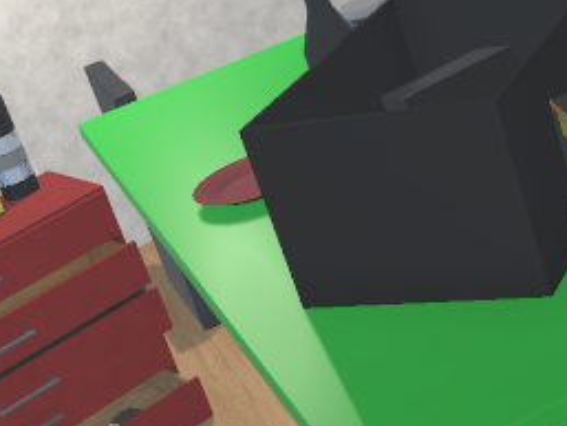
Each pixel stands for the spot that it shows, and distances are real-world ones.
Straight-line distance, point 565,208 to point 504,246: 0.10m.
Straight-line distance, point 497,254 to point 283,398: 0.26m.
Straight-line distance, point 261,252 to point 563,111: 0.56m.
Comparing point 283,398 with point 261,252, the object at greater depth is point 261,252.
Measured from the camera, point 384,65 is 1.75m away.
